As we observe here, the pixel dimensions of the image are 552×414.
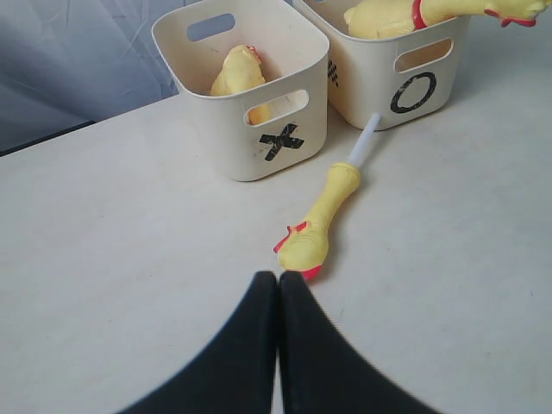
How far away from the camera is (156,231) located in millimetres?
518

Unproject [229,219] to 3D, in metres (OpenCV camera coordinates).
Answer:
(-0.055, 0.039, 0.516)

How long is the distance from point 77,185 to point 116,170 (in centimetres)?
5.6

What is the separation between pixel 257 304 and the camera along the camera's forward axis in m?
0.095

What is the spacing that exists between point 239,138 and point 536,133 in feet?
1.248

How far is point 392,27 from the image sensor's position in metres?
0.520

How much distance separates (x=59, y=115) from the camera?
3.119 feet

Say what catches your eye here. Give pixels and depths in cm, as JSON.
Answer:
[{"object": "table", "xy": [130, 260], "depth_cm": 49.4}]

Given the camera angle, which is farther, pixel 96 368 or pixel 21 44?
pixel 21 44

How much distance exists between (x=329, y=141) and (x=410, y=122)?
0.375ft

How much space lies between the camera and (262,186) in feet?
1.788

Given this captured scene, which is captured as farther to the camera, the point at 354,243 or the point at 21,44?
the point at 21,44

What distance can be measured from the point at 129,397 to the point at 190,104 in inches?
11.89

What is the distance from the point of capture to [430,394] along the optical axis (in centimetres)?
35.9

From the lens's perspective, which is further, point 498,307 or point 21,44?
point 21,44

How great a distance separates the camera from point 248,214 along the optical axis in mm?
517

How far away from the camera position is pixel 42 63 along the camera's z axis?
30.82 inches

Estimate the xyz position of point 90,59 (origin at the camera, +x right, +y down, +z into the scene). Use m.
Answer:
(-0.342, -0.238, 0.793)
